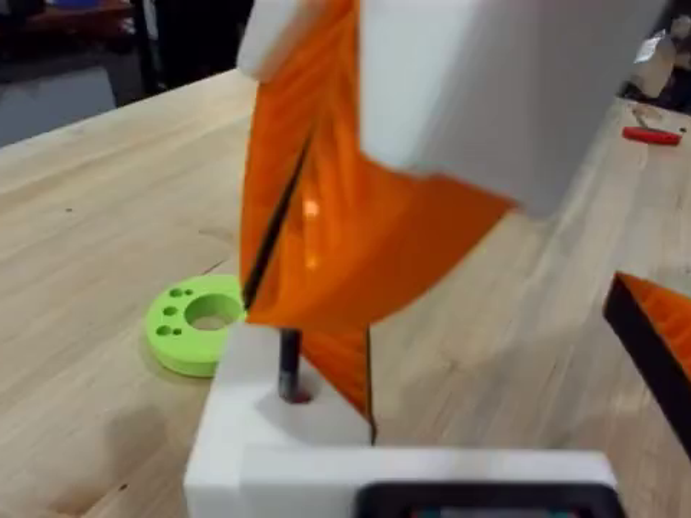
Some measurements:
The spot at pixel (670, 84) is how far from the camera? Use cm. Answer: 150.9 centimeters.
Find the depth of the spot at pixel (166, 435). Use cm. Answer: 31.8 centimeters.
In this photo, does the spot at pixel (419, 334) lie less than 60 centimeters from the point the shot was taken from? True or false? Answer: True.
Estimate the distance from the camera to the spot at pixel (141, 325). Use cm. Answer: 38.7 centimeters.
